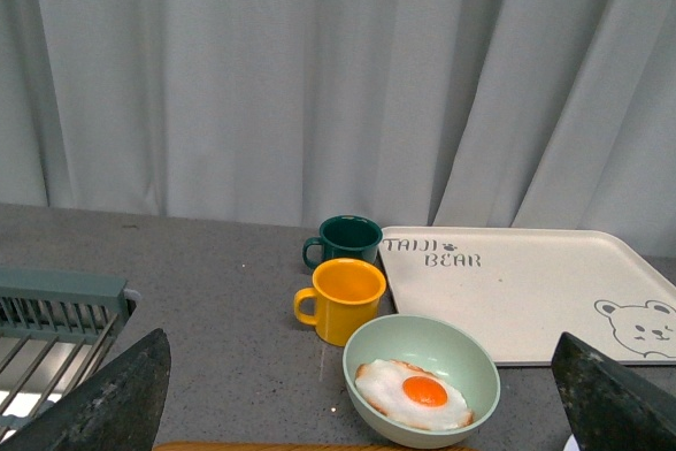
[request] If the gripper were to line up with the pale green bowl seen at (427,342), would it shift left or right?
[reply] Right.
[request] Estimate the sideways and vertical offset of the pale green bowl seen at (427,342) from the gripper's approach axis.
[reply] Right by 10.0 cm, then down by 22.0 cm.
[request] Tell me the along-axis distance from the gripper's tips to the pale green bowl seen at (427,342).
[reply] Approximately 26.8 cm.
